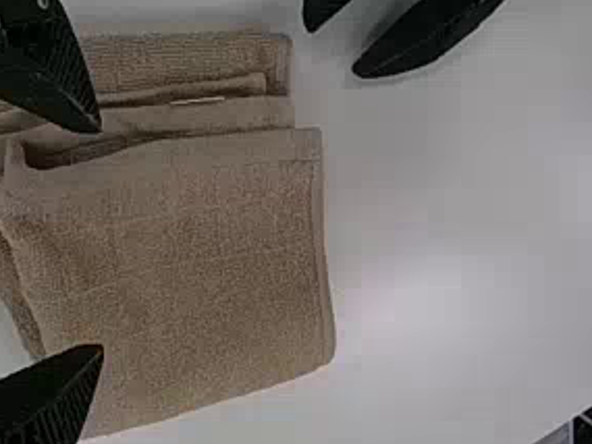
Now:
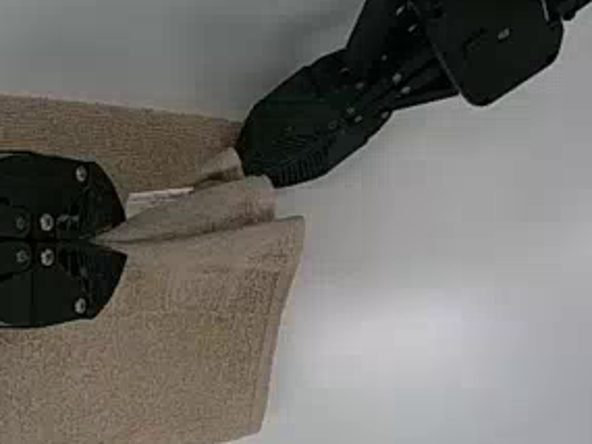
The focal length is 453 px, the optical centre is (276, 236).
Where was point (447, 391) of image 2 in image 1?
[492, 313]
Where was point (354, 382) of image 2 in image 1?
[405, 314]
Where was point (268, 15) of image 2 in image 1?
out of view
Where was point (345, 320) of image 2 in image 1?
[391, 250]
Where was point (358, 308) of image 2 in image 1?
[402, 236]
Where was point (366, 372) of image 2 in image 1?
[416, 302]
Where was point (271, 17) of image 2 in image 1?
out of view
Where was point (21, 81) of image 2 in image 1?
hidden
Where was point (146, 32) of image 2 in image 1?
out of view
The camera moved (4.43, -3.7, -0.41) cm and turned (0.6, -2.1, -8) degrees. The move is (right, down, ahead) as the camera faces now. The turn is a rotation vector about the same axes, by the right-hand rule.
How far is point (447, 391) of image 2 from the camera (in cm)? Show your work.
Same point in image 1: (492, 313)
Lens distortion: small
Corrected for the turn = (492, 313) rotated by (-0.6, 2.1, 8) degrees = (500, 350)
Parallax in x = 500 - 447 = 53 px
Pixels from centre = 500 - 276 = 224 px
Depth = (focal length · move right - pixels from centre · move ahead) / parallax = (453 · 4.43 - 224 · (-0.41)) / 53 = (2006.79 - (-91.84)) / 53 = 2098.63 / 53 = 39.6 cm
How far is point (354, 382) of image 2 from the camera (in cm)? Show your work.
Same point in image 1: (405, 314)
Lens distortion: small
Corrected for the turn = (405, 314) rotated by (-0.6, 2.1, 8) degrees = (411, 338)
Parallax in x = 411 - 354 = 57 px
Pixels from centre = 411 - 276 = 135 px
Depth = (focal length · move right - pixels from centre · move ahead) / parallax = (453 · 4.43 - 135 · (-0.41)) / 57 = (2006.79 - (-55.35)) / 57 = 2062.14 / 57 = 36.2 cm
